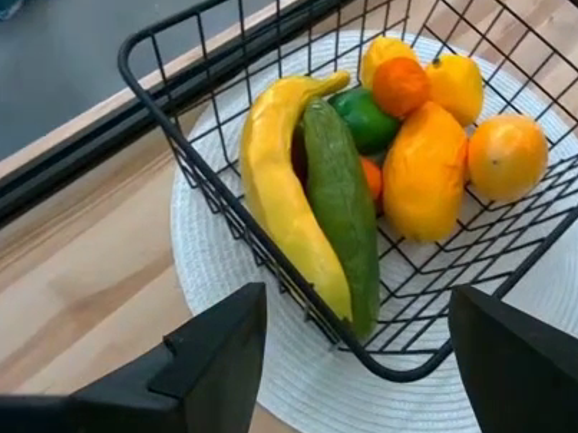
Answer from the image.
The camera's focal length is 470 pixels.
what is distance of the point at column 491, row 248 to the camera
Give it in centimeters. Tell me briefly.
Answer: The point at column 491, row 248 is at a depth of 35.9 centimeters.
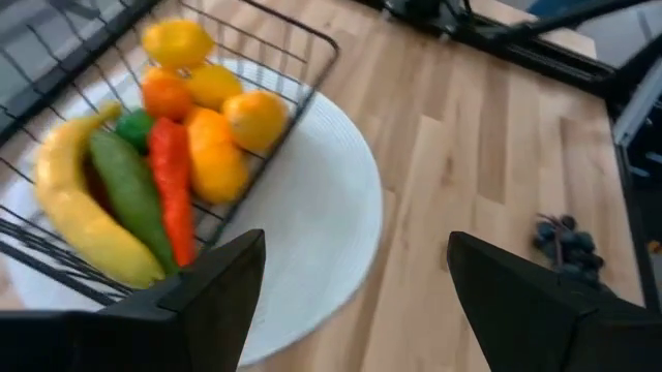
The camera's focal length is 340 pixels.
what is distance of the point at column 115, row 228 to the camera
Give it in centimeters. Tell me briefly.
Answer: The point at column 115, row 228 is at a depth of 27.5 centimeters.
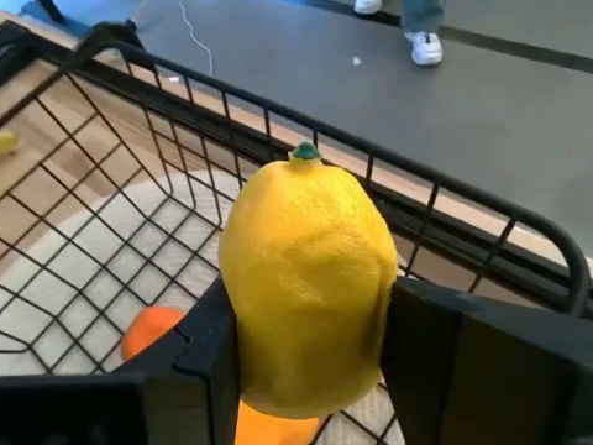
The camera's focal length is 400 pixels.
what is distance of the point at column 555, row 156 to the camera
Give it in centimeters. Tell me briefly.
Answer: The point at column 555, row 156 is at a depth of 125.7 centimeters.
